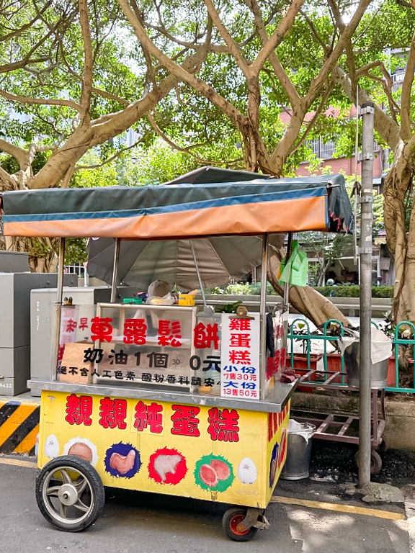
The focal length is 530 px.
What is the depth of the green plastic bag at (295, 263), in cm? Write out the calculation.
Endpoints: (298, 241), (291, 284)
Real span ≈ 36.1 cm
Span in pixels = sqrt((298 - 291)^2 + (284 - 241)^2) = 44 px
Depth = focal length * real span / span in pixels = 530 * 36.1 / 44 = 434.8 cm
